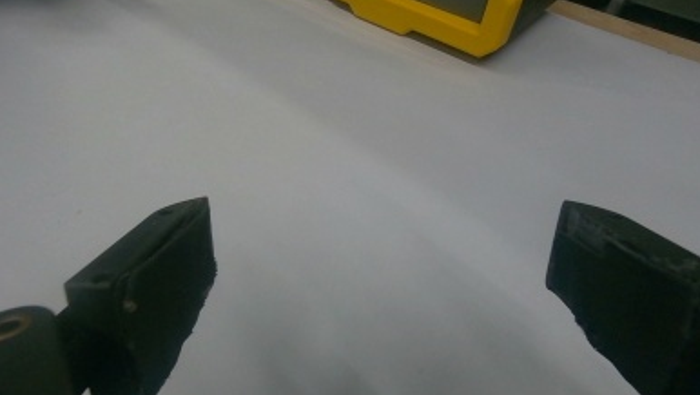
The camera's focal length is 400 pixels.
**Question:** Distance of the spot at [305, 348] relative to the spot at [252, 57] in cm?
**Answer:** About 21.7cm

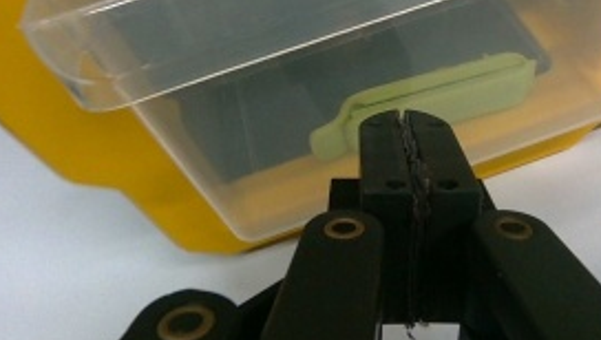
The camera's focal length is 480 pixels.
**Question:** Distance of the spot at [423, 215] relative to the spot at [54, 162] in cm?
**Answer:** About 7.7cm

